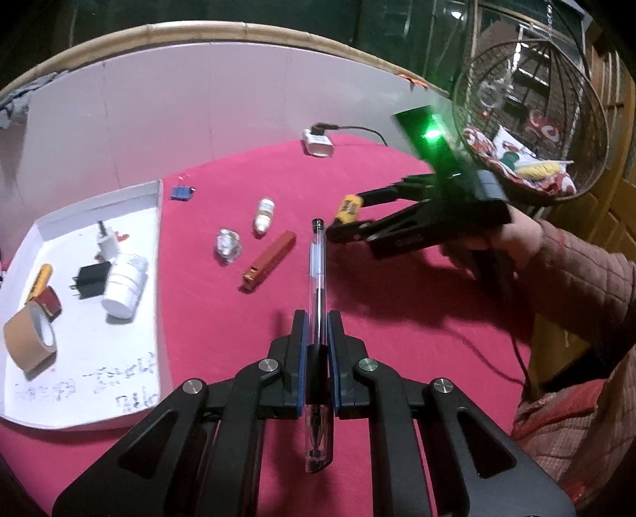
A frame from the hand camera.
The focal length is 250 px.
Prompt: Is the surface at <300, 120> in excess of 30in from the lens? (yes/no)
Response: no

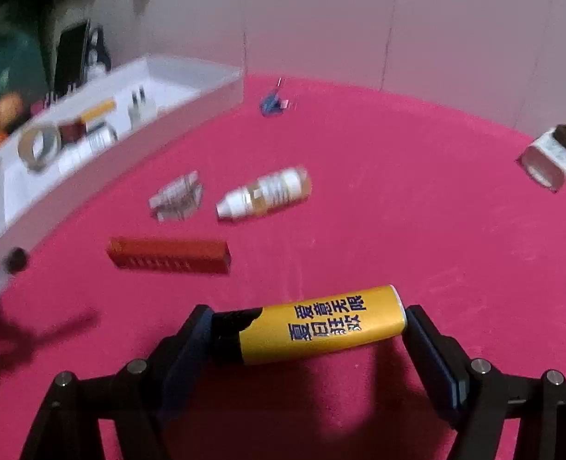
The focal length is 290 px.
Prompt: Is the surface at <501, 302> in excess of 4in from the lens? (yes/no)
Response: yes

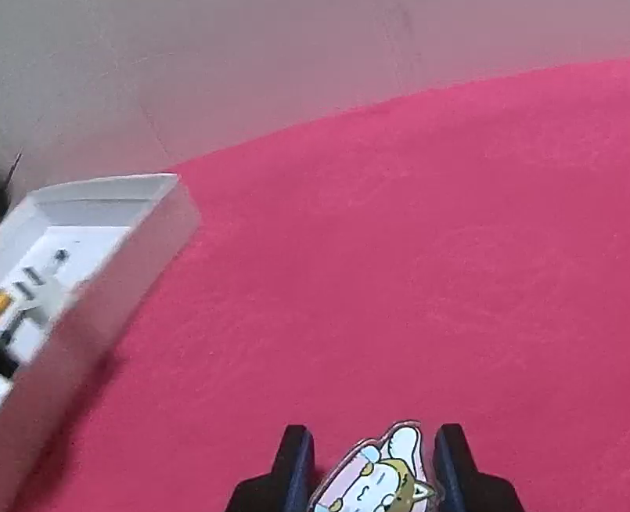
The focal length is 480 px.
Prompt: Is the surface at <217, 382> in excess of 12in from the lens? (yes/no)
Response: no

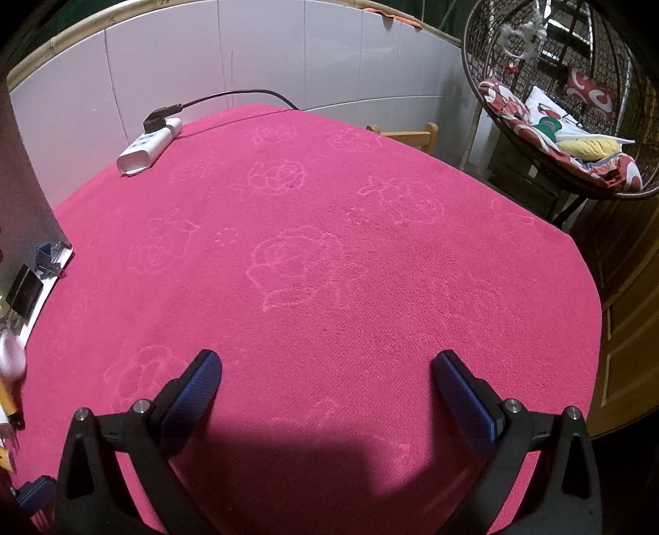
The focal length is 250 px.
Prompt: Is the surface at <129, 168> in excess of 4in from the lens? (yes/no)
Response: yes

